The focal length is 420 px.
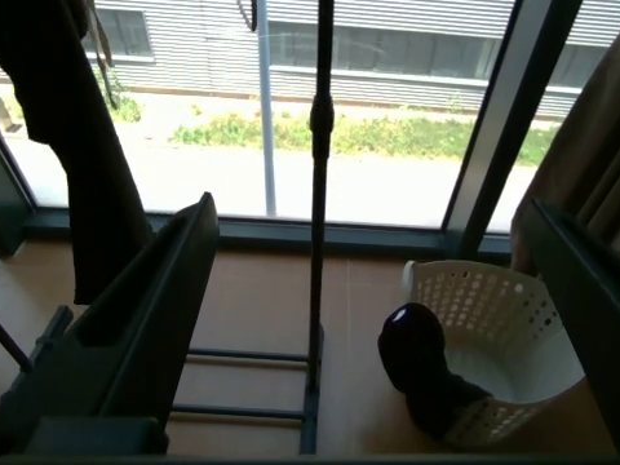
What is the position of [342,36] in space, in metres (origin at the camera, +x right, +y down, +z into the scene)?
(0.083, -0.489, 1.040)

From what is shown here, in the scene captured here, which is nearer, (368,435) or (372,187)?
(368,435)

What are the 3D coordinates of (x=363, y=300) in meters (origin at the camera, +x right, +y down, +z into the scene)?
(0.159, 0.198, 1.227)

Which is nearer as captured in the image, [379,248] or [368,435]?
[368,435]

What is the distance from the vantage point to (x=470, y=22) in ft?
3.315

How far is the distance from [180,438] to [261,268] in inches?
20.32

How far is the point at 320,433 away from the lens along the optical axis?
96.7 cm

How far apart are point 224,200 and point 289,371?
0.624m

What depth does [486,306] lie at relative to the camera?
1071 millimetres

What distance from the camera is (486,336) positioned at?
1.095m

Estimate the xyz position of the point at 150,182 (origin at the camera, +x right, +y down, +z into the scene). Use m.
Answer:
(-0.509, -0.160, 1.383)

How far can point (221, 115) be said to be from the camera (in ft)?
3.953

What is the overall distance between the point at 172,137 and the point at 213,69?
0.259 m

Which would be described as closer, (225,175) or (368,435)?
(368,435)

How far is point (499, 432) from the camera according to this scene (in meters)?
0.839

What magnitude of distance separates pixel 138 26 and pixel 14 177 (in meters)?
0.665

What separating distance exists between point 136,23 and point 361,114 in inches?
24.07

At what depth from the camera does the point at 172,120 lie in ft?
4.033

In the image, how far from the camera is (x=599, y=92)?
2.738 ft

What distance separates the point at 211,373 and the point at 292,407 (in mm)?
221

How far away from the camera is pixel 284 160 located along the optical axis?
1269mm
